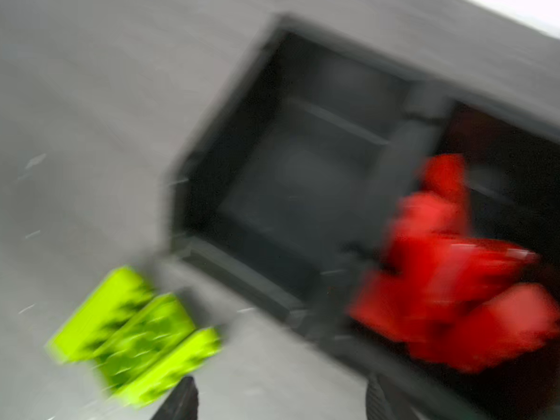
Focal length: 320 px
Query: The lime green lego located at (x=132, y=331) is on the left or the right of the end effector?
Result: That's left.
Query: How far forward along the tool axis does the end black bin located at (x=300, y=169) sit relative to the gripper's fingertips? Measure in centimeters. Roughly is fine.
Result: 20 cm from the fingertips.
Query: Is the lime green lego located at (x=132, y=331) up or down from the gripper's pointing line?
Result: Go down.
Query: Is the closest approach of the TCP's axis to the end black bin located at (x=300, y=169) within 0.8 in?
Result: Yes
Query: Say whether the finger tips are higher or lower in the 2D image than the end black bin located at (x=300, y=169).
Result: In the 2D image, the finger tips appear lower than the end black bin located at (x=300, y=169).
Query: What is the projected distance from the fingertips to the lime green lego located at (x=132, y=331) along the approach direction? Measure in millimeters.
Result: I'd say 101 mm.
